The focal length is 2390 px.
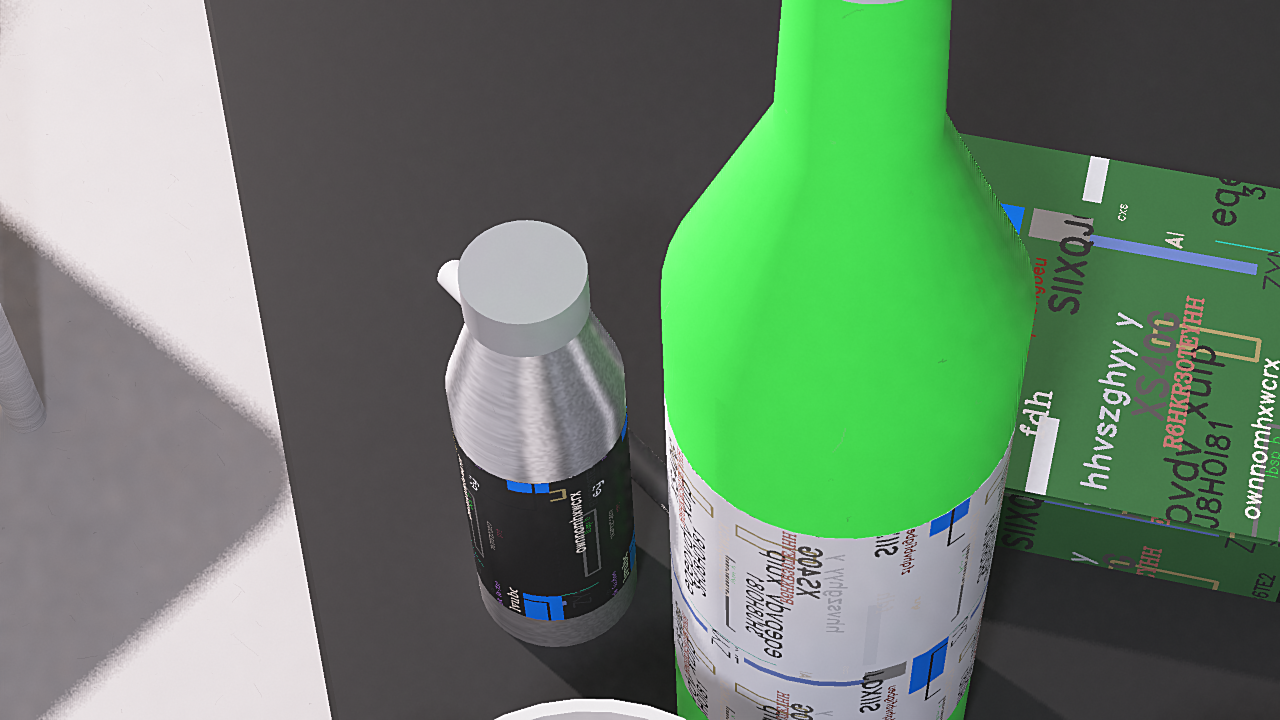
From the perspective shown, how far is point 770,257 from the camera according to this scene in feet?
1.472

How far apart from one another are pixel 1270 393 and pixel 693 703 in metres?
0.187

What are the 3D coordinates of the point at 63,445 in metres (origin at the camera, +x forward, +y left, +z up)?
(1.758, 0.425, -0.063)

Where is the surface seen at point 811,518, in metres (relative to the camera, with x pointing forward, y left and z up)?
(0.488, -0.035, -0.032)

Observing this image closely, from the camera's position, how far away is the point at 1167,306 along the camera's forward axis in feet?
2.209

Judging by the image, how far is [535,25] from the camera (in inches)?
30.79

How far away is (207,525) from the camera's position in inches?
67.50

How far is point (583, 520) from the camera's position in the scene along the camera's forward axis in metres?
0.600

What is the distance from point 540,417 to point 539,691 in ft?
0.357

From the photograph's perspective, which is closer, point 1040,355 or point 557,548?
point 557,548

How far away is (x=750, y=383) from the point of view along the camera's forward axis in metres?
0.463

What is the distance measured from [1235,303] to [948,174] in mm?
257

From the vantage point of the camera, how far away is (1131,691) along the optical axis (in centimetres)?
63.6

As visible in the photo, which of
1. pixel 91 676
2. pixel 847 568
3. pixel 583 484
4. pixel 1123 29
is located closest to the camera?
pixel 847 568

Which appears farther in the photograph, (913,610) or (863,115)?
(913,610)

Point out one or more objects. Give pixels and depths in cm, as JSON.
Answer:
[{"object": "bottle", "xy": [541, 438], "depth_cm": 56.8}]

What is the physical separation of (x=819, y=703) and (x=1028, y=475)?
12.0 cm

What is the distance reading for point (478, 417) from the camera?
56.9 cm
